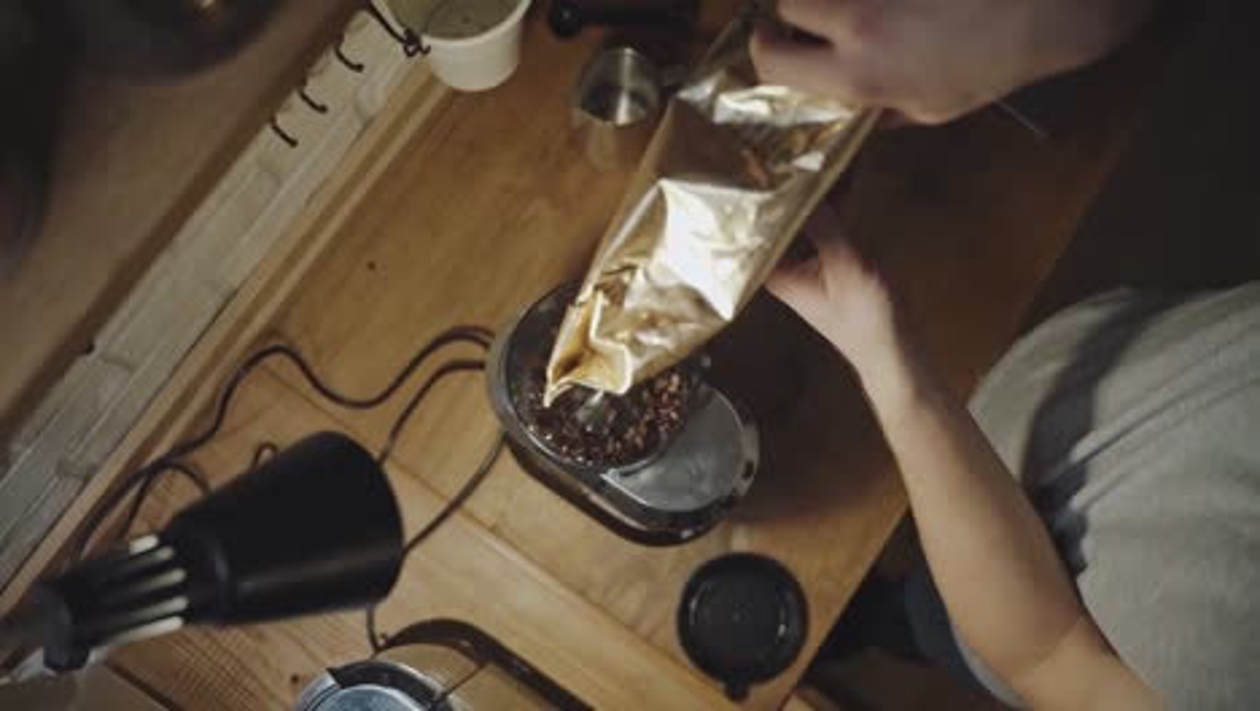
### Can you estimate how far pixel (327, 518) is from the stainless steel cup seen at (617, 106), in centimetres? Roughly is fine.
About 64 centimetres.

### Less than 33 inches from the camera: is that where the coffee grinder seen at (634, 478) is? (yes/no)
no

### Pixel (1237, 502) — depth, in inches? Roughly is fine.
The camera is 49 inches from pixel (1237, 502).

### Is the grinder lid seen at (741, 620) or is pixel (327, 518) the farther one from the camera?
The grinder lid seen at (741, 620) sits farther back.

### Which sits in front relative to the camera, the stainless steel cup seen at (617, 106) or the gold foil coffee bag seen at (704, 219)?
That would be the gold foil coffee bag.

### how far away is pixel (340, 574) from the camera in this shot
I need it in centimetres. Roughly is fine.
Roughly 99 centimetres.

